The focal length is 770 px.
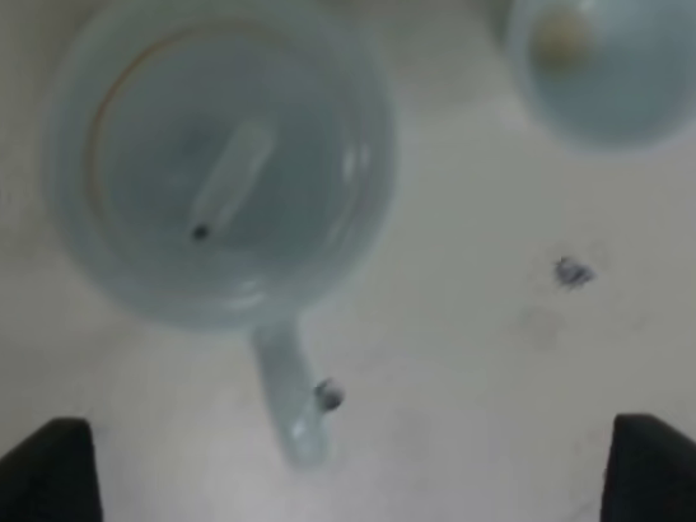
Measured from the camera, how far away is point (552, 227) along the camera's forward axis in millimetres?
229

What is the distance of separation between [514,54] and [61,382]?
5.78 inches

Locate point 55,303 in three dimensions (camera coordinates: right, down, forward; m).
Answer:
(-0.078, 0.011, 0.208)

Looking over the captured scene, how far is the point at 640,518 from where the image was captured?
0.112m

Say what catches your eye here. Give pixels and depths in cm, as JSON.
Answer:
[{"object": "lid", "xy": [228, 168], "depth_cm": 12.9}, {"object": "slim spout", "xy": [293, 404], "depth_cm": 15.5}]

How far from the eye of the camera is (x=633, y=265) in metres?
0.237

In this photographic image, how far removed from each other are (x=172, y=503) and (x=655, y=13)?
0.186 meters

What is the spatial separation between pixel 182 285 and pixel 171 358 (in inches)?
3.26

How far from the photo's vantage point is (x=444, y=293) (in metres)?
0.228

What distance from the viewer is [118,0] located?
0.193 m

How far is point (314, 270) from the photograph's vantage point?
145 millimetres

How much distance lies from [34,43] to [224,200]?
94mm

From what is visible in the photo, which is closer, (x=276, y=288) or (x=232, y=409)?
(x=276, y=288)

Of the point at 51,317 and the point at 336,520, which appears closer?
the point at 51,317

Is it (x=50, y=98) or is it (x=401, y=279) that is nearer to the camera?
(x=50, y=98)

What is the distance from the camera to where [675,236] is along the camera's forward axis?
23.7 cm

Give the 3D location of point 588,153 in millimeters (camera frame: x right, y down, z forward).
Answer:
(70, -31, 225)

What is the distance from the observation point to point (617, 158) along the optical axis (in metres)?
0.227
